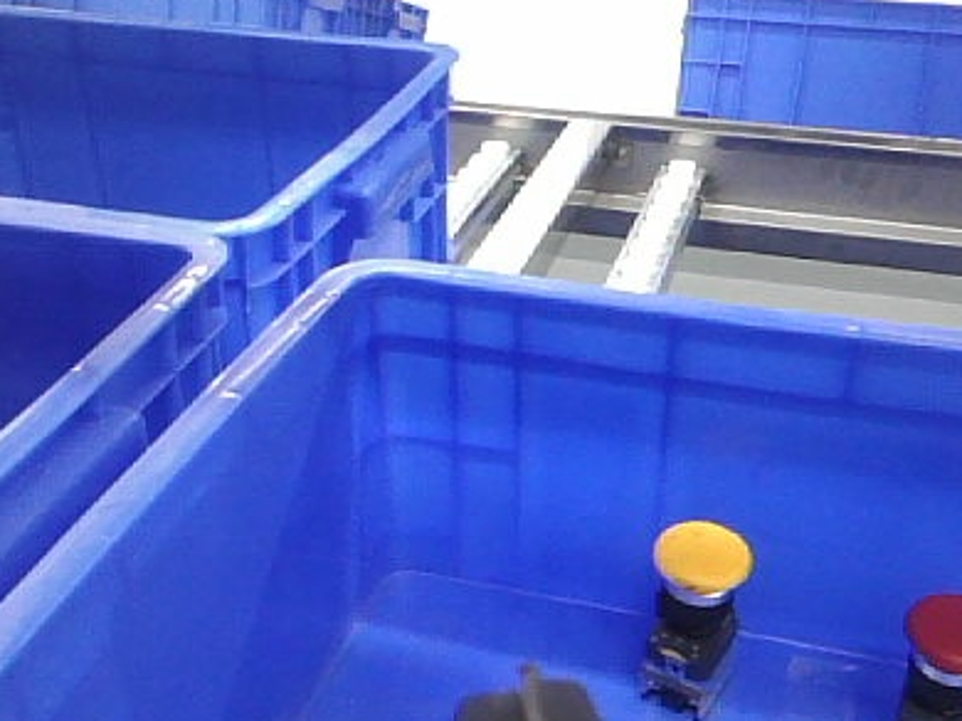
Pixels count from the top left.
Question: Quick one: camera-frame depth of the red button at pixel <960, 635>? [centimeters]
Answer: It's roughly 44.8 cm from the lens.

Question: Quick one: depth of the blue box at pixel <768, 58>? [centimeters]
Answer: It's roughly 148.8 cm from the lens.

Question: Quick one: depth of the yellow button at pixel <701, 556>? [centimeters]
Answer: It's roughly 48.3 cm from the lens.

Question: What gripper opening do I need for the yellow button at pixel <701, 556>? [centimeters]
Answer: Looks like 3.8 cm.

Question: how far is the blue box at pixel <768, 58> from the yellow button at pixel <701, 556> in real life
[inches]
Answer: Approximately 45.6 in.

